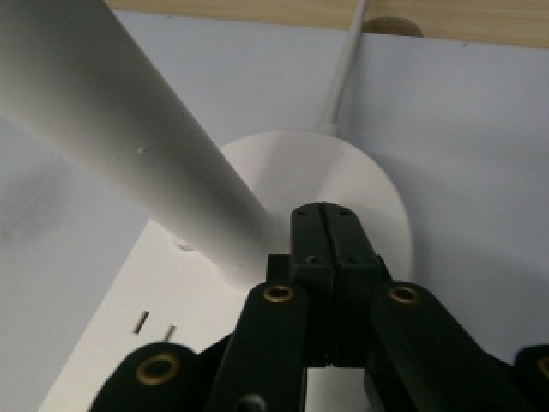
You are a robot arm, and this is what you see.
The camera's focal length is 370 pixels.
lens-to-point (443, 213) distance (cm) = 13.5
depth of the stem at pixel (107, 129) (cm) = 5.6
point (167, 323) camera depth (cm) = 11.9
z offset point (438, 155) from point (165, 124) (cm) = 8.3
